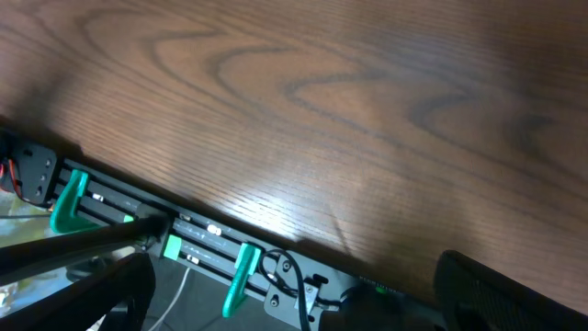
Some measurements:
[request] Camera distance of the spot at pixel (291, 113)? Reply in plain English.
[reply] The range from the camera to the spot at pixel (291, 113) is 33.1 cm.
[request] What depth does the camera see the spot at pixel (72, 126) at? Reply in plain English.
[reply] From the viewpoint of this photo, the spot at pixel (72, 126) is 39.1 cm away.
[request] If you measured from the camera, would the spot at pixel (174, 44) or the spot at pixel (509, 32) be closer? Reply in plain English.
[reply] From the camera's viewpoint, the closer of the spot at pixel (174, 44) and the spot at pixel (509, 32) is the spot at pixel (509, 32).
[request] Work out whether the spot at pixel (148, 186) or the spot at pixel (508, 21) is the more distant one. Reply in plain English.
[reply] From the camera's viewpoint, the farther of the spot at pixel (148, 186) and the spot at pixel (508, 21) is the spot at pixel (148, 186).
